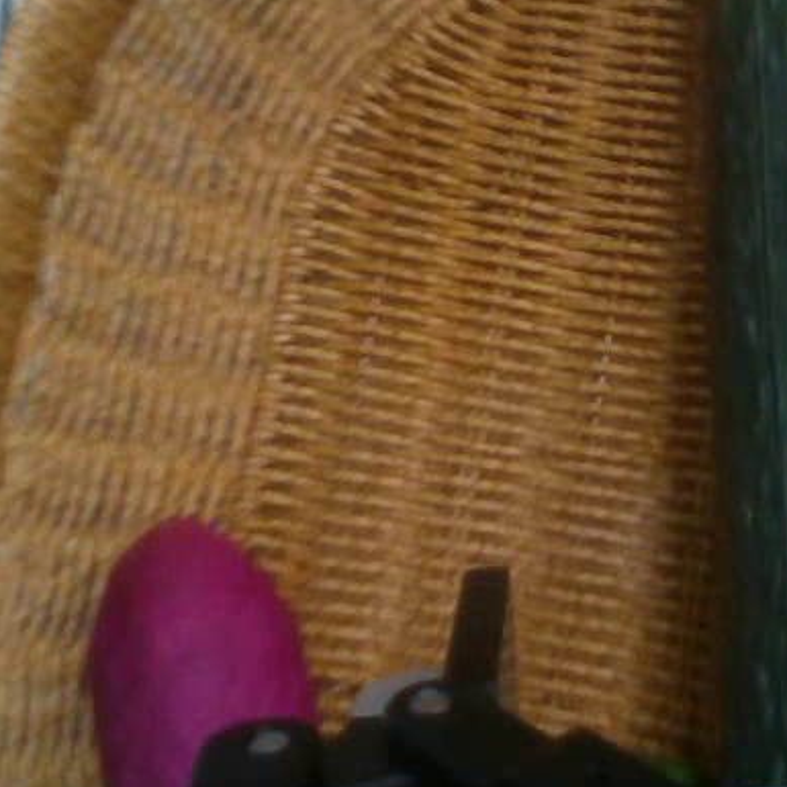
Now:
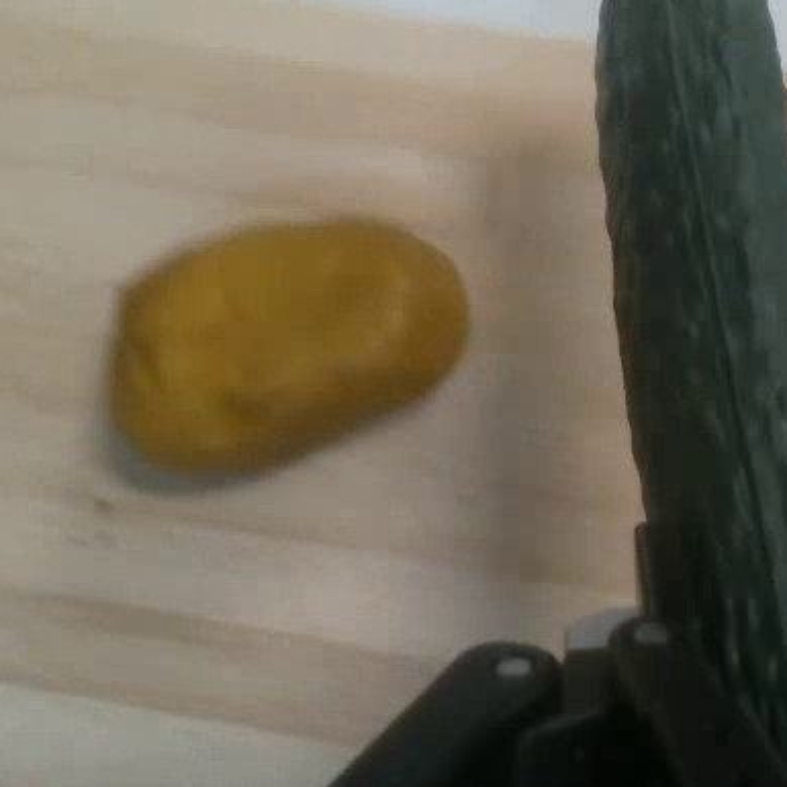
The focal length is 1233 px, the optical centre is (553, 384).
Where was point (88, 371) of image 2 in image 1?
out of view
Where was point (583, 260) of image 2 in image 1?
out of view
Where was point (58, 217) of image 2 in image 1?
out of view
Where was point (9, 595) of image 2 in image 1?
out of view
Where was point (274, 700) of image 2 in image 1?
out of view
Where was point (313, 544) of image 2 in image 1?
out of view
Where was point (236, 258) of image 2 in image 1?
out of view
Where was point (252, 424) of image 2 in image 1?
out of view
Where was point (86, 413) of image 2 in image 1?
out of view
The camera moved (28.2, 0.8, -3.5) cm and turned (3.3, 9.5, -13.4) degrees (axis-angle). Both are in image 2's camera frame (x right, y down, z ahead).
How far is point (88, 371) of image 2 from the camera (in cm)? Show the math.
In image 1: out of view, so can't triangulate
Depth by eye ~ 34.3 cm
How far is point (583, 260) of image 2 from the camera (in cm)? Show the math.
In image 1: out of view, so can't triangulate
Depth by eye ~ 35.4 cm
